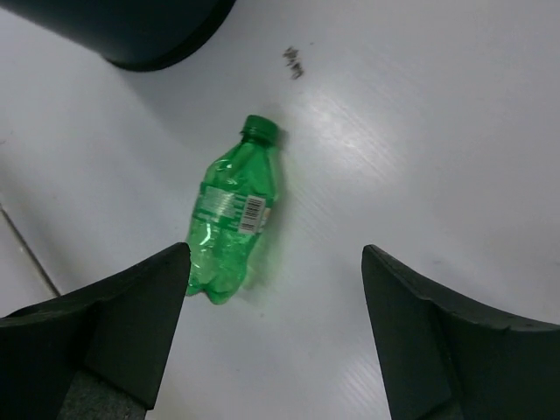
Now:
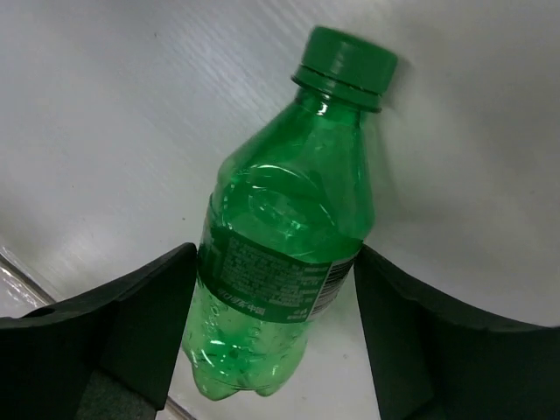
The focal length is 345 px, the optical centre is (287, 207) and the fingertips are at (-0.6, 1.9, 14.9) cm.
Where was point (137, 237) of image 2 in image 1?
[144, 236]
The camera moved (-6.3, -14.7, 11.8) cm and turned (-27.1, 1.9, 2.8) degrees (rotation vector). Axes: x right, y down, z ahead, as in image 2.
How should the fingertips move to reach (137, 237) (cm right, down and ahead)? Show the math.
In image 1: (144, 236)
Lens distortion: small
Without the rotation = (144, 236) rotated by (27.1, -1.9, -2.8) degrees = (117, 73)
Parallax in y = 73 - 237 = -164 px
Pixels from centre = 73 - 207 = -134 px
Depth = (focal length × move down - pixels from centre × move ahead) / parallax = (345 × (-14.7) - (-134) × 11.8) / (-164) = (-5071.5 - (-1581.2)) / (-164) = -3490.3 / (-164) = 21.3 cm
Right of the camera = (x - centre x) × depth / focal length = (137 - 287) × 21.3 / 345 = -9.3 cm
Down from the camera = (y - centre y) × depth / focal length = (237 - 207) × 21.3 / 345 = 1.9 cm
Offset = (right, down, depth) - fingertips = (-9.3, 1.9, 21.3) - (-0.6, 1.9, 14.9) = (-8.7, 0.0, 6.4) cm
Between the fingers? no
